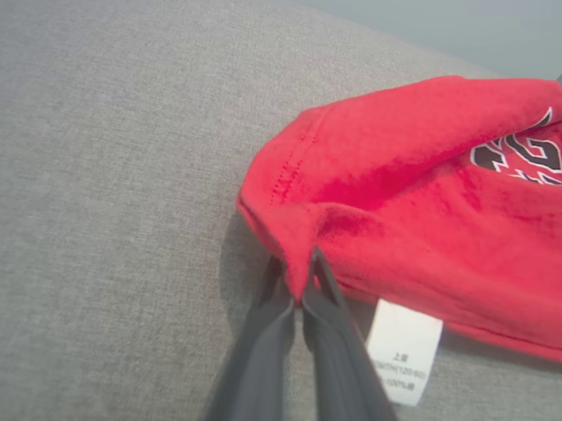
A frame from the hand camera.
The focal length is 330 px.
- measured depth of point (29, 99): 159 millimeters
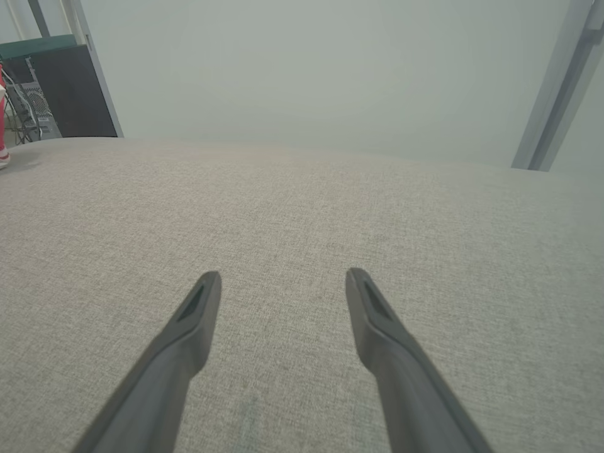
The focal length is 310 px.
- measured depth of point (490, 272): 195 millimeters
